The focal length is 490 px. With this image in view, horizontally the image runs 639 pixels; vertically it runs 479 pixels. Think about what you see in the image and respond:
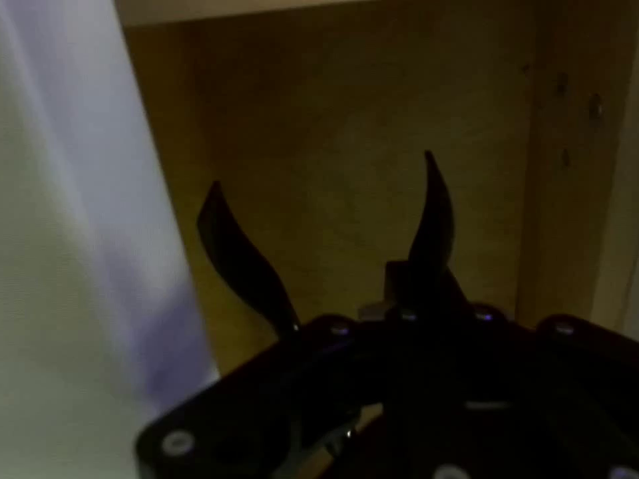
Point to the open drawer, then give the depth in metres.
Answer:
(343, 153), 0.262 metres

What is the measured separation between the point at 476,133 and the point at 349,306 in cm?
12.9

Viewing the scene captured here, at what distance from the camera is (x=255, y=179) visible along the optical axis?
27.6cm

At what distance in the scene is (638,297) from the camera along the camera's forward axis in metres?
0.16

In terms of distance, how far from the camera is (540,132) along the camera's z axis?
229 mm

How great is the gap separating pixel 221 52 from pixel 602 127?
0.17 meters

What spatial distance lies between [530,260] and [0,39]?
24.9cm

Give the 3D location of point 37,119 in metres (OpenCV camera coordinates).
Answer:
(-0.047, -0.020, 0.083)

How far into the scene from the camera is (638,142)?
149 millimetres

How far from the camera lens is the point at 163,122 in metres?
0.26

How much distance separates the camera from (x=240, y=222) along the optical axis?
0.950 feet

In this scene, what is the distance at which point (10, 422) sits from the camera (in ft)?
0.38

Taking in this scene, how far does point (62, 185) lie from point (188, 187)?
0.644 feet

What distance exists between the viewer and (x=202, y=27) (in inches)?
9.47

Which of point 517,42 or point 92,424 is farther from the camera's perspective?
point 517,42

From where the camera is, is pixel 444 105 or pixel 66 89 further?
pixel 444 105

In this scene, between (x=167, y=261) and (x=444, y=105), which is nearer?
(x=167, y=261)

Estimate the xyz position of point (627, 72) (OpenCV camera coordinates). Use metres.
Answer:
(0.093, -0.051, 0.147)
